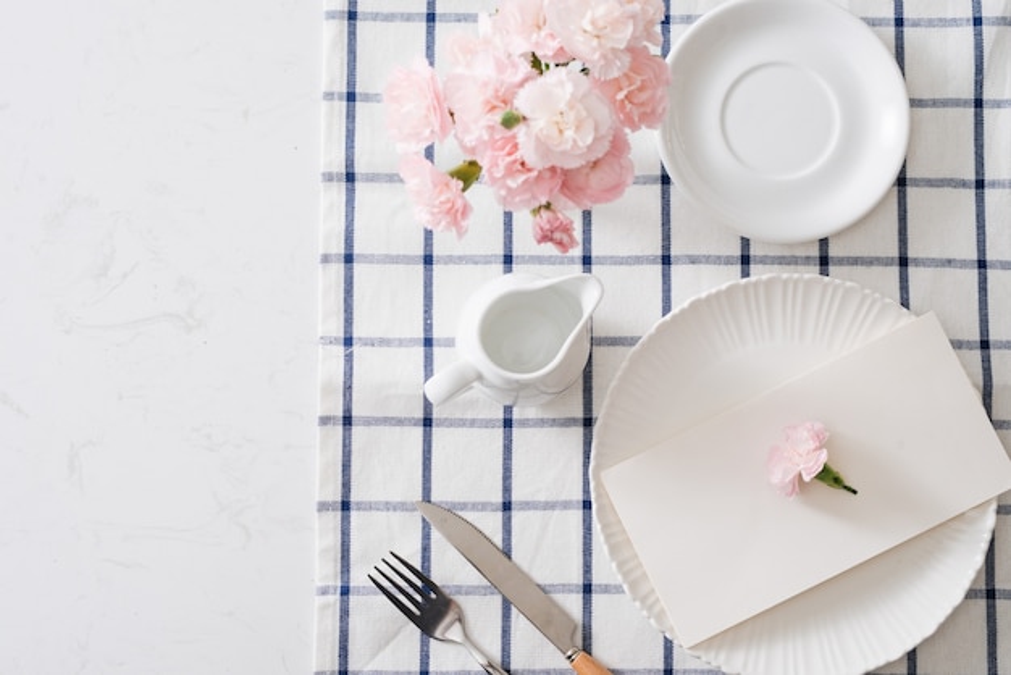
- Euclidean distance the white ceramic creamer seen at <520, 339> to the spot at <225, 171>: 21.2 centimeters.
- the white ceramic creamer seen at <520, 339> camera depth: 85.0 centimeters.
- camera-to-spot at <225, 171> distance: 90.6 centimeters.
- camera-to-spot at <470, 524> distance: 87.3 centimeters.
